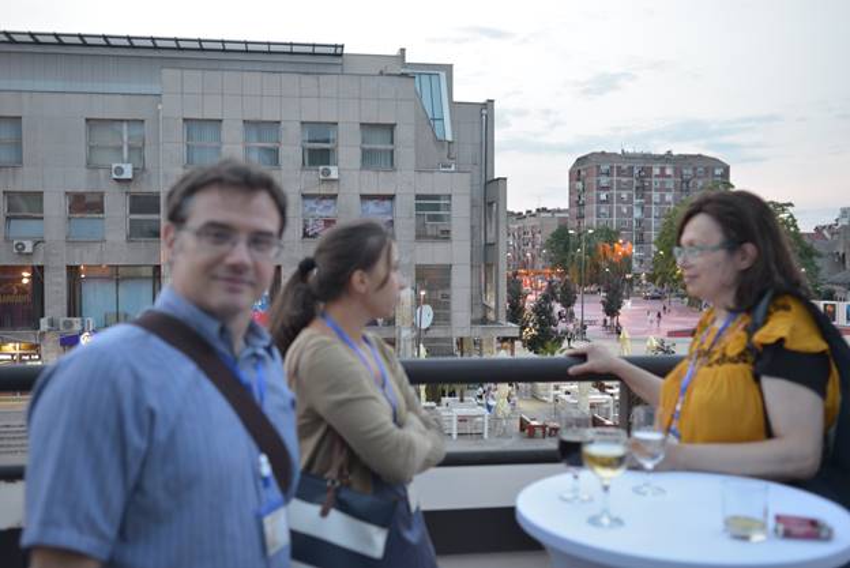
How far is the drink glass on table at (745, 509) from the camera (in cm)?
193.5
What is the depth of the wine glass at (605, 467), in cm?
199.6
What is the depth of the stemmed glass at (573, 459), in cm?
221.9
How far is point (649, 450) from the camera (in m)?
2.129
